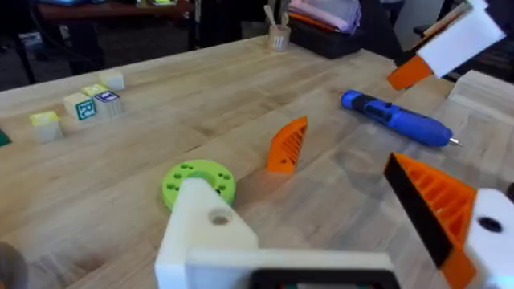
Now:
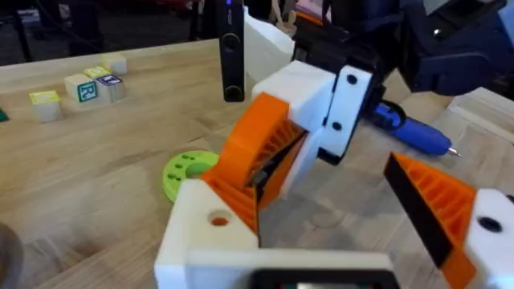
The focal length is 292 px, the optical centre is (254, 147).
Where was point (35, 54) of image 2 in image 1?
[38, 75]
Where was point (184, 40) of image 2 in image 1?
[183, 50]
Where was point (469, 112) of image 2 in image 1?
[470, 101]
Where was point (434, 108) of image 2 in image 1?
[434, 99]
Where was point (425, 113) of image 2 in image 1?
[425, 105]
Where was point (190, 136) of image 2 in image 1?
[188, 146]
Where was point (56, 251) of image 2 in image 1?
[60, 268]
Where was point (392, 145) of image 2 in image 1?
[393, 140]
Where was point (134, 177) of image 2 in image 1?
[134, 189]
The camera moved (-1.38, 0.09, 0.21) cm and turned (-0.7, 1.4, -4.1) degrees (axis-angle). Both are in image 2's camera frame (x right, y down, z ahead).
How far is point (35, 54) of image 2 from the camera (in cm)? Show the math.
In image 1: (38, 75)
Lens distortion: small
Corrected for the turn = (38, 75) rotated by (0.7, -1.4, 4.1) degrees = (32, 54)
Disparity in x = 32 - 35 = -3 px, too small to triangulate
Depth by eye ≈ 203.2 cm
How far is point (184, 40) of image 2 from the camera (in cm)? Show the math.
In image 1: (183, 50)
Lens distortion: small
Corrected for the turn = (183, 50) rotated by (0.7, -1.4, 4.1) degrees = (182, 40)
Disparity in x = 182 - 184 = -2 px, too small to triangulate
Depth by eye ≈ 275.2 cm
